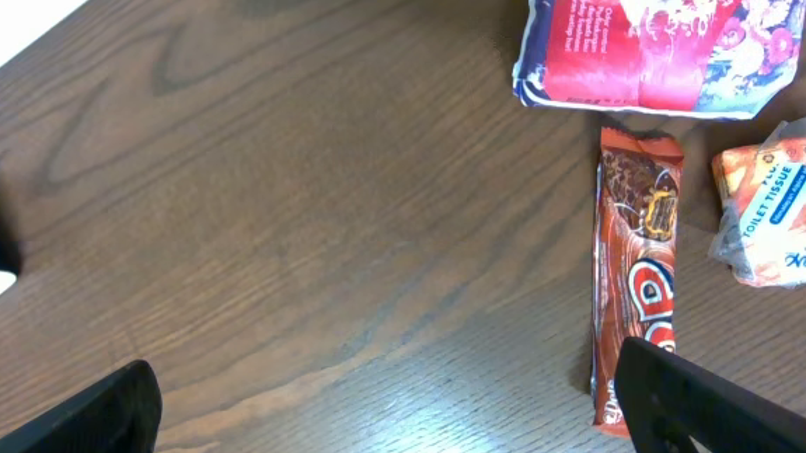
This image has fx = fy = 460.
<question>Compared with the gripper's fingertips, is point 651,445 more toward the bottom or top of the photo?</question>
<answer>Point 651,445 is nearer the bottom of the photo than the gripper's fingertips.</answer>
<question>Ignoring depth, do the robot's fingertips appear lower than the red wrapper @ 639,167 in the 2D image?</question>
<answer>Yes.</answer>
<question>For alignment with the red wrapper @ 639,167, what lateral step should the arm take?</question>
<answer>Something like 15.5 cm right.</answer>
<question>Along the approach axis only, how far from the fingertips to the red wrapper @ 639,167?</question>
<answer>Approximately 18.4 cm.</answer>
